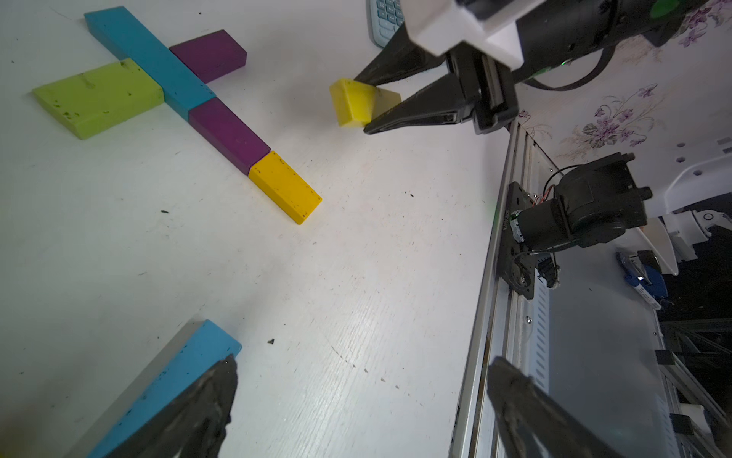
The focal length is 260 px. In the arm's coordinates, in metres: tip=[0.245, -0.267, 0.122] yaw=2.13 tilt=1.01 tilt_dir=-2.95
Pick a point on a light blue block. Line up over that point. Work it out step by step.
Light blue block: at (166, 391)
Going straight down, the gripper lands at: (283, 364)
Offset right in the picture: about -0.066 m
Offset up in the picture: about -0.012 m
Picture right, in the arm's axes = (cos(yaw), sin(yaw)) = (cos(2.13), sin(2.13)) = (-0.531, 0.848)
Picture up, in the arm's axes = (-sin(yaw), cos(yaw)) = (-0.848, -0.531)
Move = offset right * picture right + offset up * picture up = -0.066 * (-0.531, 0.848) + (-0.012) * (-0.848, -0.531) = (0.045, -0.050) m
Target = tip + move = (0.245, -0.267) + (0.045, -0.050) = (0.290, -0.317) m
Distance to move = sqrt(0.045^2 + (-0.050)^2) = 0.067 m
Lined up before the move (within 0.02 m)? 0.067 >= 0.02, so no
